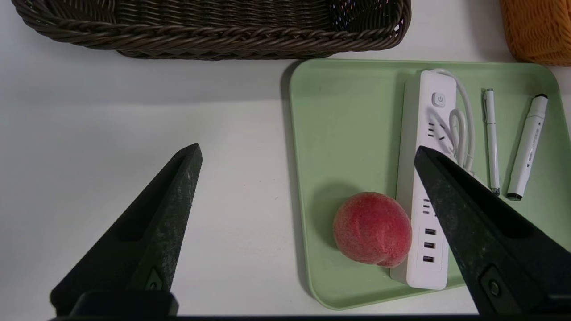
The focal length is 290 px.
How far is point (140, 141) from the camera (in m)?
0.282
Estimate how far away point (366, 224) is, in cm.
25.0
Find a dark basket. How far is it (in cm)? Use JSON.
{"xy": [214, 30], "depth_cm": 21.0}
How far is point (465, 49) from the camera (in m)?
0.384
